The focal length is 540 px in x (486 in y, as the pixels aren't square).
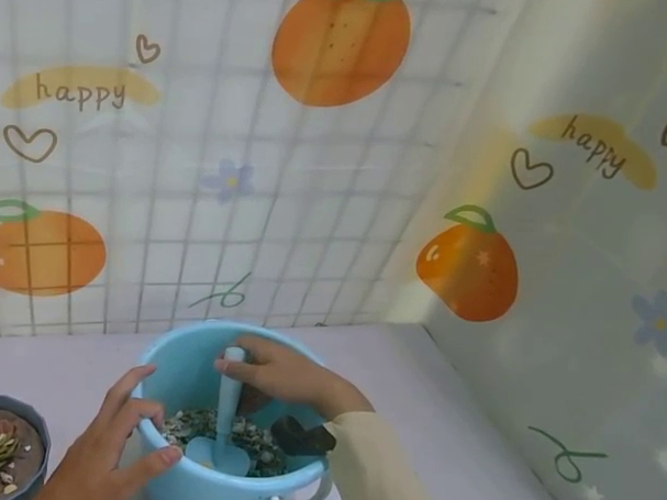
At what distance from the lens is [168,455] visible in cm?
44.2

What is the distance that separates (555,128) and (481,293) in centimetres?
26.0

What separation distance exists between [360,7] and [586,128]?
0.30 m

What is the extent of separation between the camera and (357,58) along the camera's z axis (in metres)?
0.61

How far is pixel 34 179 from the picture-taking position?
0.56m

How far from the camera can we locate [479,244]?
0.84 metres

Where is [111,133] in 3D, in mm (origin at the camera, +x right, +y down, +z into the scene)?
(-238, -143, 560)

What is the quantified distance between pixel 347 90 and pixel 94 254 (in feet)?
1.25

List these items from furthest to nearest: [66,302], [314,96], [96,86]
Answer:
[66,302] → [314,96] → [96,86]

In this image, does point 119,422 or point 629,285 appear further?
point 629,285

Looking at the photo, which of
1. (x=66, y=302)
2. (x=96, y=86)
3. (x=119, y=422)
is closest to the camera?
(x=119, y=422)

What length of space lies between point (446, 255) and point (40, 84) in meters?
0.62

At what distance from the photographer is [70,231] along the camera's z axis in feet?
2.05

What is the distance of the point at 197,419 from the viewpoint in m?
0.67

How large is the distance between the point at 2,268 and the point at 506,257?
0.66 meters

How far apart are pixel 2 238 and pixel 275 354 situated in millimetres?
367

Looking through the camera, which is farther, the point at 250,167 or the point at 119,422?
the point at 250,167

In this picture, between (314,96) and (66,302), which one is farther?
(66,302)

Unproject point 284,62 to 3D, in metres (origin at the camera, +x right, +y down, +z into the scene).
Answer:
(-0.050, -0.218, 0.576)

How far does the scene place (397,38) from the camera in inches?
24.18

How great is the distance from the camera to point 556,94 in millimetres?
699

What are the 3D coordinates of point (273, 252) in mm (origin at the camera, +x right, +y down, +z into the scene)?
(-84, 4, 780)

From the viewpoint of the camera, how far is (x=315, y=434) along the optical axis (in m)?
0.50
